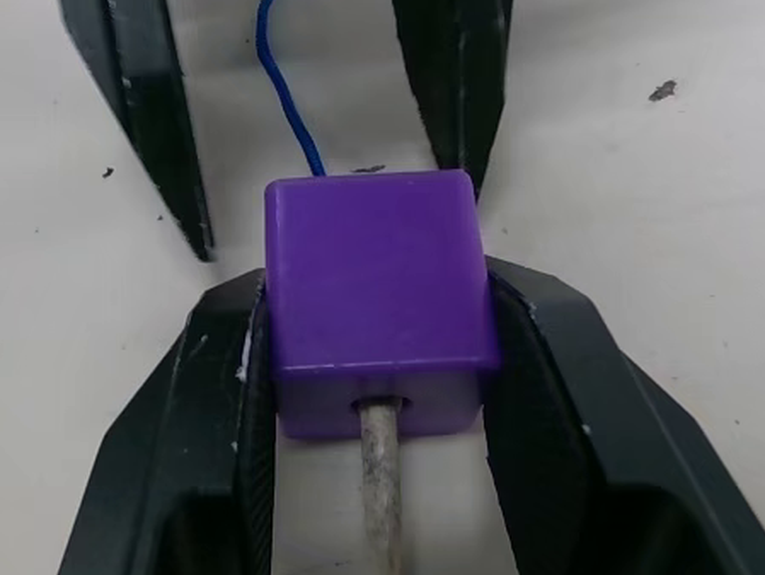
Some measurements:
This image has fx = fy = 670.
The image puts the purple block at a depth of 3.2 in.
A gripper closing on the purple block needs an opening of about 1.0 in.
